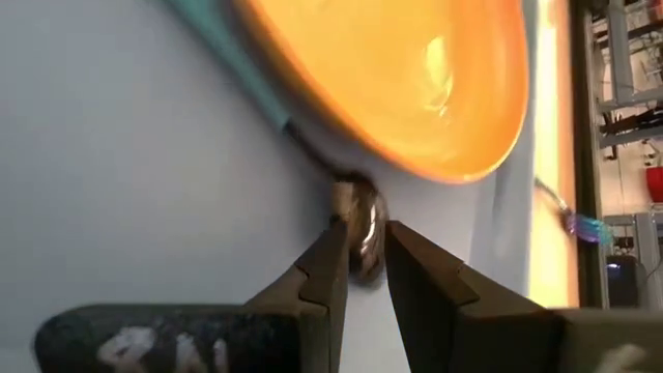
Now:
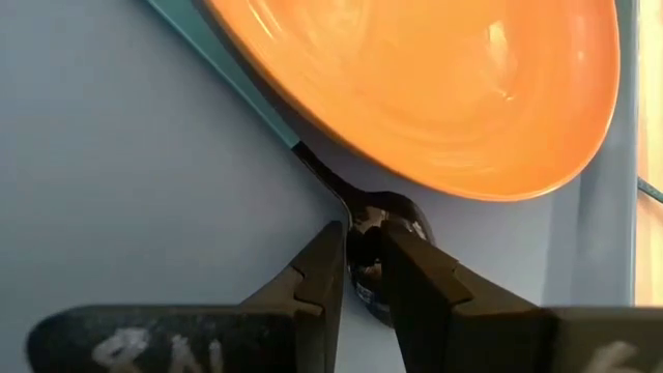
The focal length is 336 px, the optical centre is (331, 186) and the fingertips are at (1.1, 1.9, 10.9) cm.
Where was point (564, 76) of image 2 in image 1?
[490, 91]
